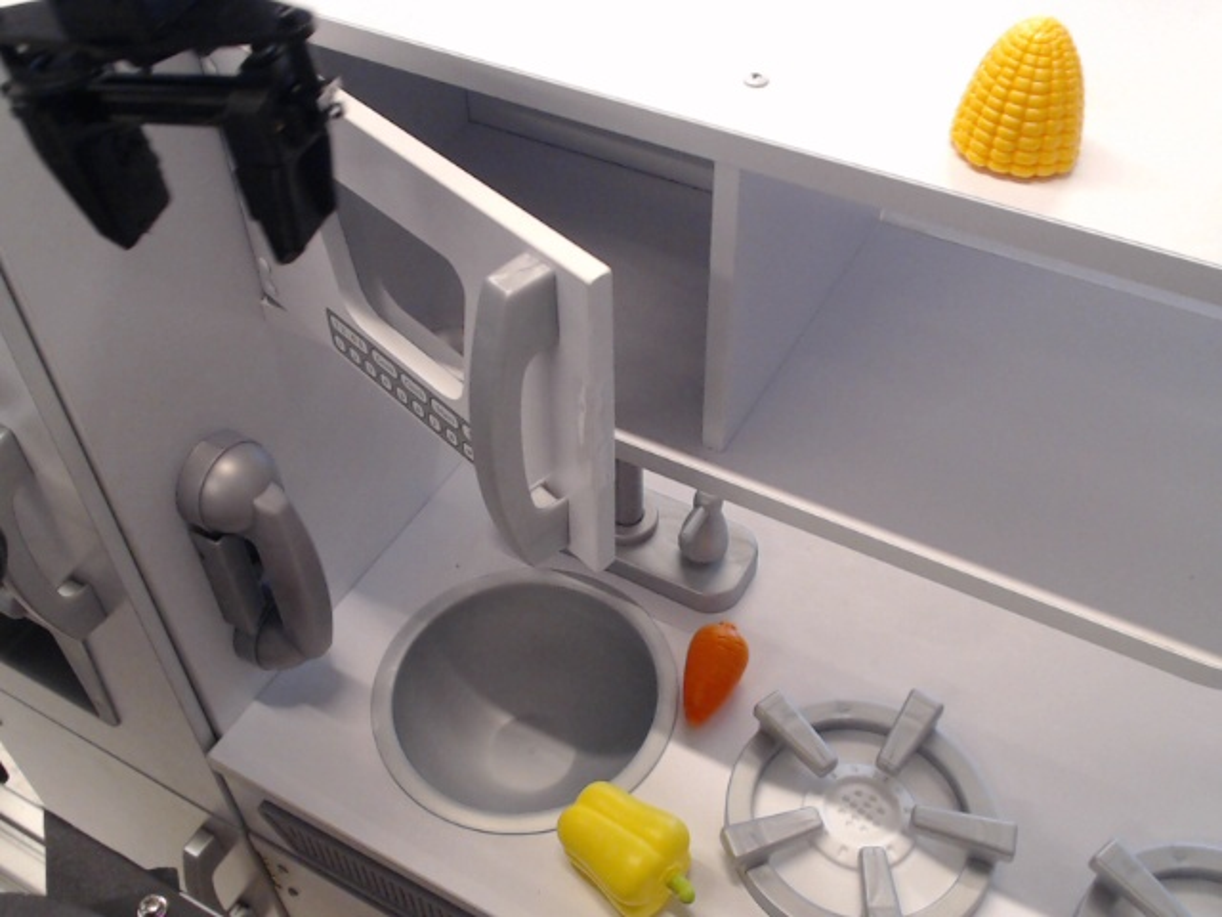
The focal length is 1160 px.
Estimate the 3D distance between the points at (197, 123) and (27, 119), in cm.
4.7
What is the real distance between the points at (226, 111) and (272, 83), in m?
0.014
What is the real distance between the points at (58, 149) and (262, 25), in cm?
7.7
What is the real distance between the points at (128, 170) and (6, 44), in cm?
4.4
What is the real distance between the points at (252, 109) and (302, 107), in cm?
1.2
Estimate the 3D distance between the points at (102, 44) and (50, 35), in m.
0.018
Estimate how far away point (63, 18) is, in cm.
28.5
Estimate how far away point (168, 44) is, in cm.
28.3
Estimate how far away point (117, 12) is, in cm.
27.9
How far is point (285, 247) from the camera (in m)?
0.323
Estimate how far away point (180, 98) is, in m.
0.303
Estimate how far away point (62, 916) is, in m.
0.258
